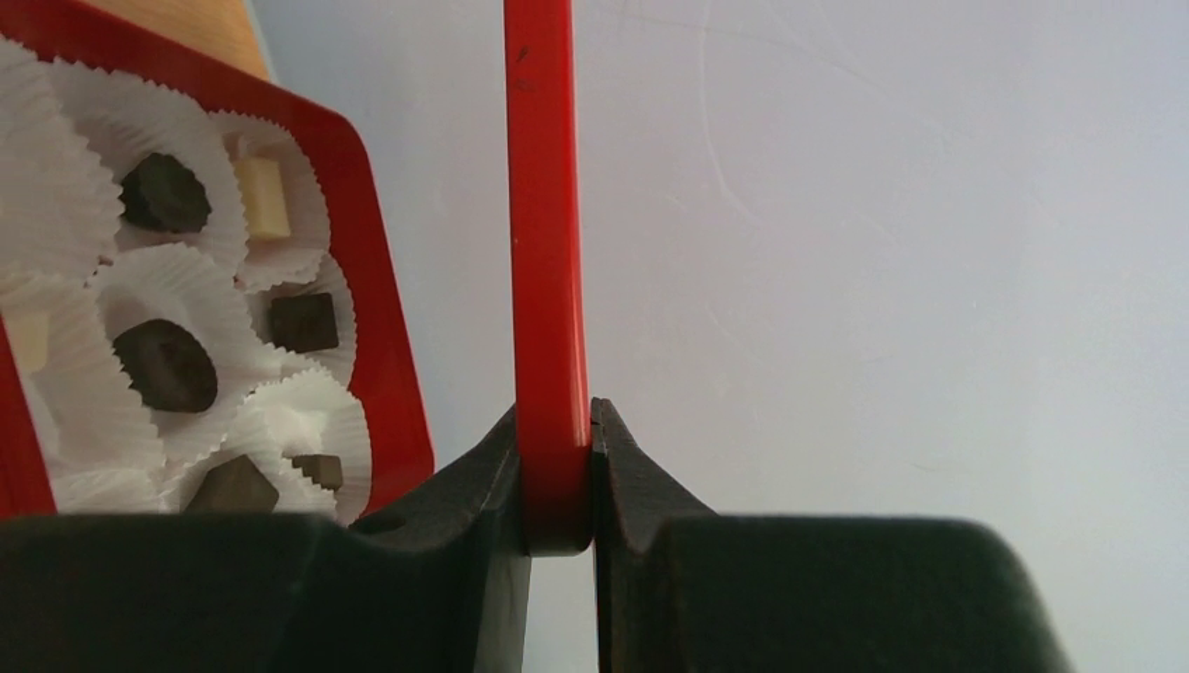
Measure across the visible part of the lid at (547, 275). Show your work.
True size ≈ 1.2 cm
Edge pixels: (513, 277), (581, 275)
Size in the image = √((581 − 513)² + (277 − 275)²) = 68 px
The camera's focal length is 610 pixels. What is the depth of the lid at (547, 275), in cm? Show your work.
Depth = focal length × true size / size in the image = 610 × 1.2 / 68 = 10.8 cm
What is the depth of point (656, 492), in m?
0.09
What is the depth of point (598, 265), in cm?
41.3
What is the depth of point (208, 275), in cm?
21.7
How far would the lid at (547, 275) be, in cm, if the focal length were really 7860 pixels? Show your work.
Depth = focal length × true size / size in the image = 7860 × 1.2 / 68 = 138.7 cm
